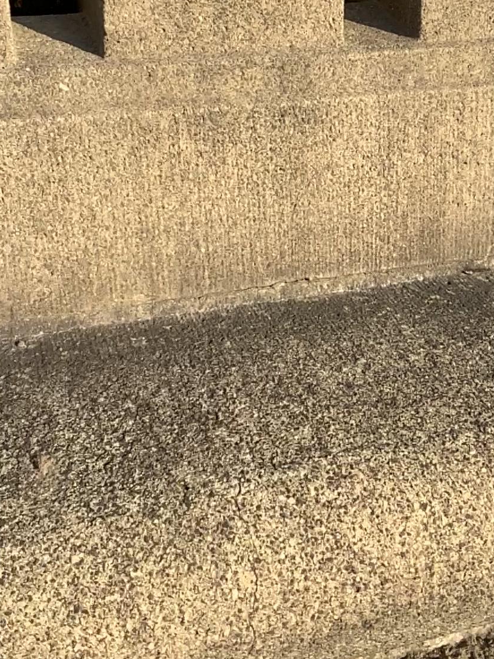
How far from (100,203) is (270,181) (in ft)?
0.44

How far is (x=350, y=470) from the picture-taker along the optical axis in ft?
1.99

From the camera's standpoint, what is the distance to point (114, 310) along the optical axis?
750 millimetres

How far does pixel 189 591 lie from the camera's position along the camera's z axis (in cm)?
56

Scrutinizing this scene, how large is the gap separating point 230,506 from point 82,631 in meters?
0.11

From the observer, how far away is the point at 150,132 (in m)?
0.70

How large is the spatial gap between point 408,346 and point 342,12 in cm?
30

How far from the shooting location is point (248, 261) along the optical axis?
30.1 inches

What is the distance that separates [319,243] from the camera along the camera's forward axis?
0.77m

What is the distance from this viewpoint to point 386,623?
61 centimetres

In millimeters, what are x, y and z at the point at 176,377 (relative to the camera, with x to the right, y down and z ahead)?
(-49, 34, 684)

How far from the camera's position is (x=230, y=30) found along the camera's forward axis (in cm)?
71

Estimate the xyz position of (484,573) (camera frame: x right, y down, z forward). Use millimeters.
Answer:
(152, 155, 616)

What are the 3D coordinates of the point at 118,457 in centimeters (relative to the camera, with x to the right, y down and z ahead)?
(-8, 8, 61)

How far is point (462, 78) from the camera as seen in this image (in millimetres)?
755
